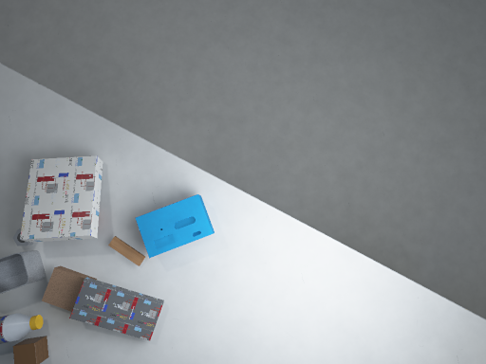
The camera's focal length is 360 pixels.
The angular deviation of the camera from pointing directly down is 6 deg.
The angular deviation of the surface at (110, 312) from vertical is 80 deg.
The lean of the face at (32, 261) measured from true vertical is 0 deg.
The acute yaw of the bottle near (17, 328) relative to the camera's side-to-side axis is 12 deg.
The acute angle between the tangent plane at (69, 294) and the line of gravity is 90 deg.
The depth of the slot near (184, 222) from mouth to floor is 0.7 cm.
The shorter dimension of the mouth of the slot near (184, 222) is 1.6 cm.
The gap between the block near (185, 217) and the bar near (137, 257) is 2.3 cm.
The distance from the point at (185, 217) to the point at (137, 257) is 15.9 cm.
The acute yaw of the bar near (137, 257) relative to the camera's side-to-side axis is 34 deg.
